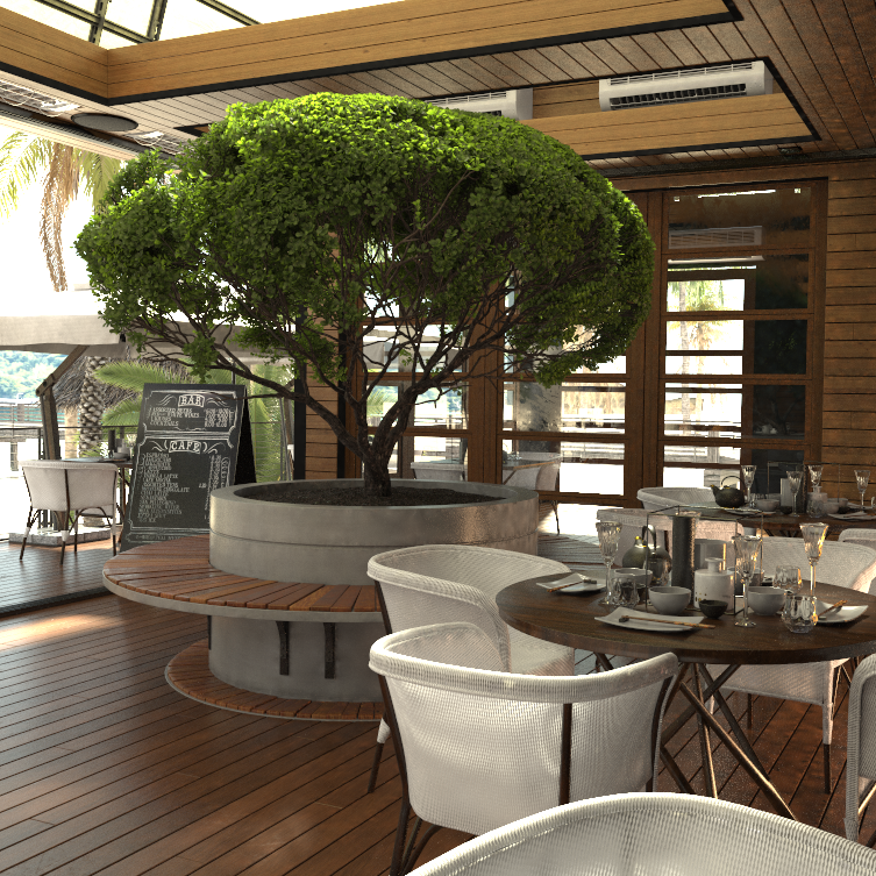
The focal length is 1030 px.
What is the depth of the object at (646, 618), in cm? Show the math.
Edge pixels: (608, 614), (707, 626)
Real span: about 25.6 cm
Apparent span = sqrt((707 - 608)^2 + (626 - 614)^2) = 100 px
Distance = focal length * real span / apparent span = 1030 * 25.6 / 100 = 263.7 cm
